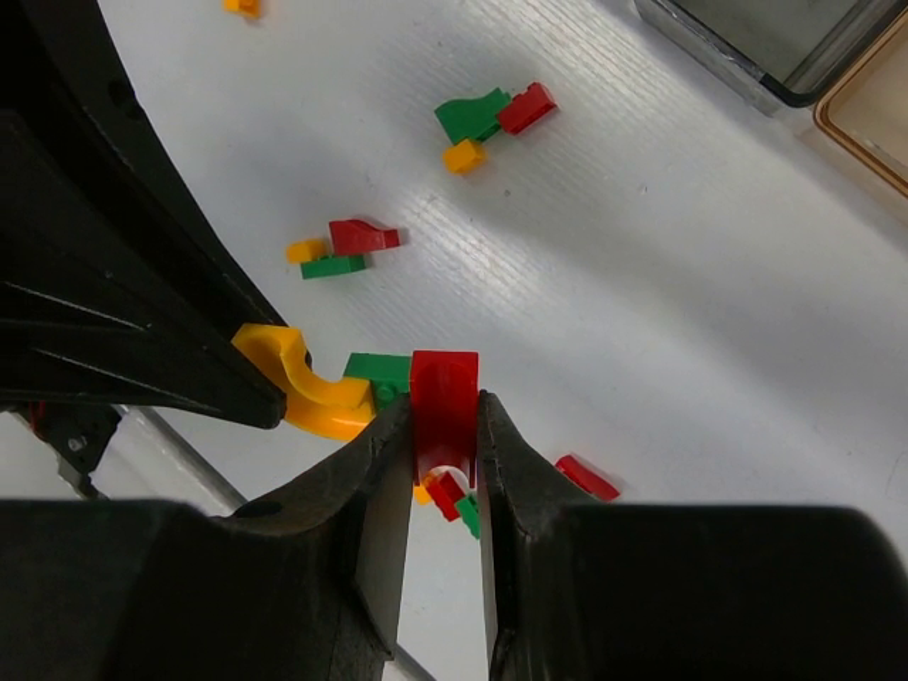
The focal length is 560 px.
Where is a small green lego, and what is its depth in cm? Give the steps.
Location: (386, 369)
Endpoints: (375, 404), (378, 355)
Apparent size = sqrt((378 - 375)**2 + (404 - 355)**2) = 49 px
Physical size ~ 1.4 cm
Depth = focal length * physical size / apparent size = 560 * 1.4 / 49 = 16.0 cm
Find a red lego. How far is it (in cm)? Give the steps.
Location: (531, 105)
Endpoints: (501, 126), (548, 92)
Apparent size = sqrt((548 - 501)**2 + (126 - 92)**2) = 58 px
Physical size ~ 2.5 cm
Depth = focal length * physical size / apparent size = 560 * 2.5 / 58 = 24.1 cm
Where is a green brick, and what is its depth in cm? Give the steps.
Location: (468, 119)
Endpoints: (471, 99), (482, 140)
Apparent size = sqrt((482 - 471)**2 + (140 - 99)**2) = 42 px
Physical size ~ 1.9 cm
Depth = focal length * physical size / apparent size = 560 * 1.9 / 42 = 25.3 cm
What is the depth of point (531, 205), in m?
0.27
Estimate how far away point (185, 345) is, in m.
0.13
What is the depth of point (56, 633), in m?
0.03
